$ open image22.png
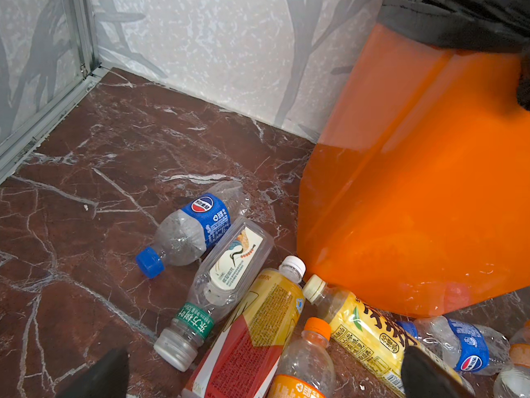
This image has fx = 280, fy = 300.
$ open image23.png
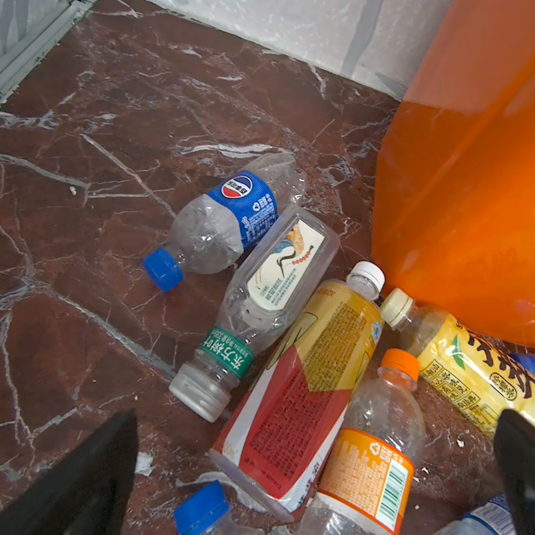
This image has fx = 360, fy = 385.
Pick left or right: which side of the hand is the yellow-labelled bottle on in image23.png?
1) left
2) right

2

